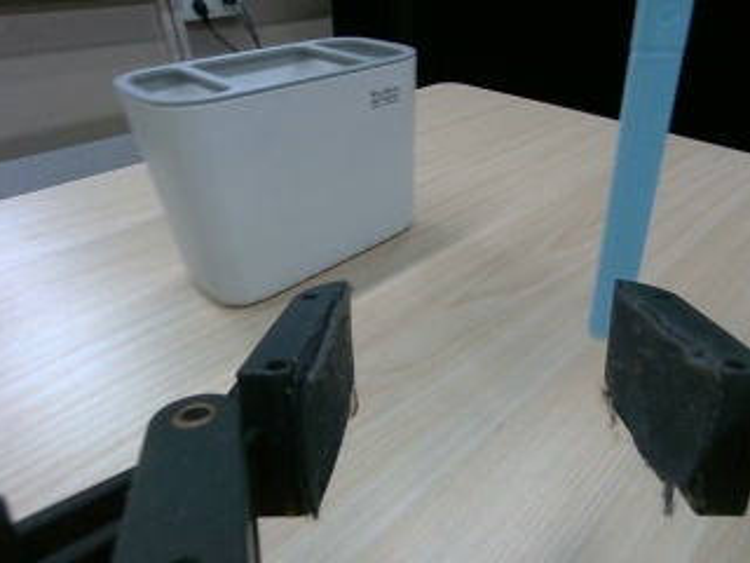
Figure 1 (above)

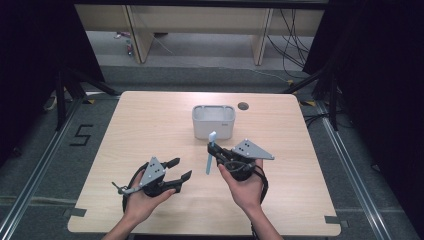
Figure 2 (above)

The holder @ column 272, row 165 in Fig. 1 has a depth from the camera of 24.6 centimeters.
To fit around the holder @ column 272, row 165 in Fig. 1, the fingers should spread 14.2 centimeters.
